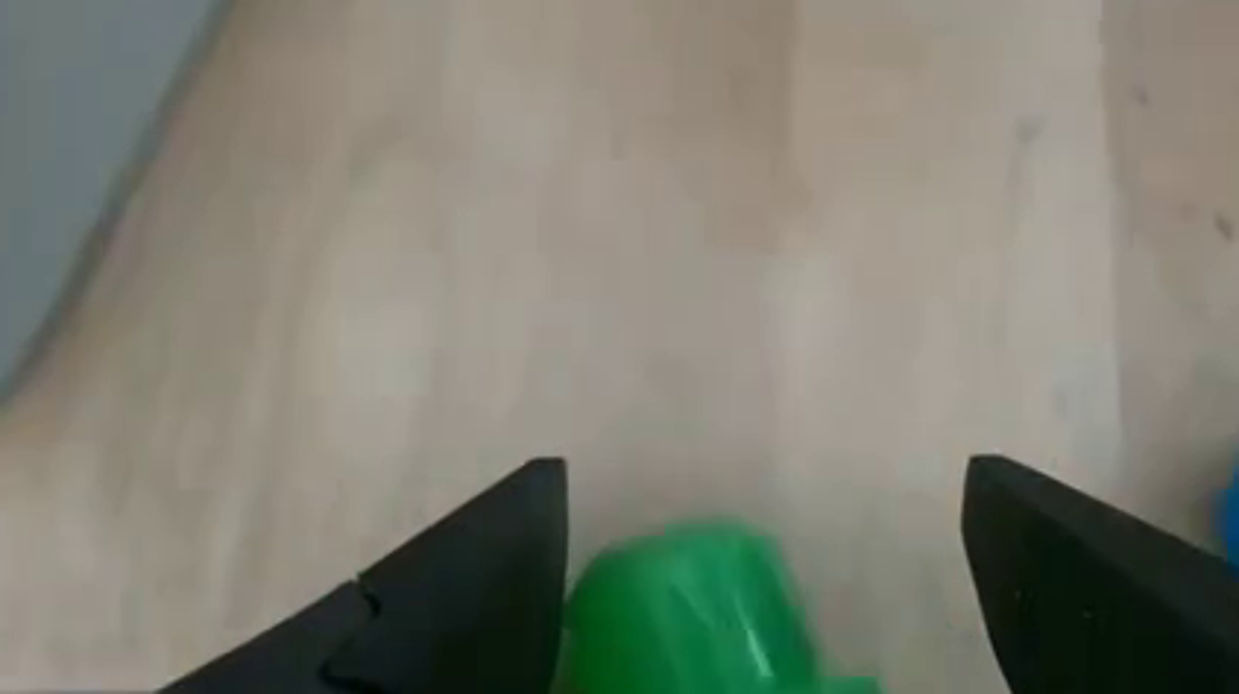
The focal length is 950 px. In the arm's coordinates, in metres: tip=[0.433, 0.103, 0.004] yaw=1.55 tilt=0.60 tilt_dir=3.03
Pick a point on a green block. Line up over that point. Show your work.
Green block: at (710, 683)
Where the gripper would land: (758, 489)
Error right in the picture ≈ -0.007 m
Error up in the picture ≈ -0.020 m
Picture right, in the arm's axes = (cos(yaw), sin(yaw)) = (cos(1.55), sin(1.55)) = (0.021, 1.000)
Picture up, in the arm's axes = (-sin(yaw), cos(yaw)) = (-1.000, 0.021)
Move = error right · picture right + error up · picture up = -0.007 · (0.021, 1.000) + (-0.020) · (-1.000, 0.021) = (0.020, -0.007) m
New position = tip + move = (0.433, 0.103) + (0.020, -0.007) = (0.453, 0.096) m
Distance to move = √(0.020² + (-0.007)²) = 0.021 m
Lined up already (within 0.02 m)? 0.021 ≥ 0.02, so no
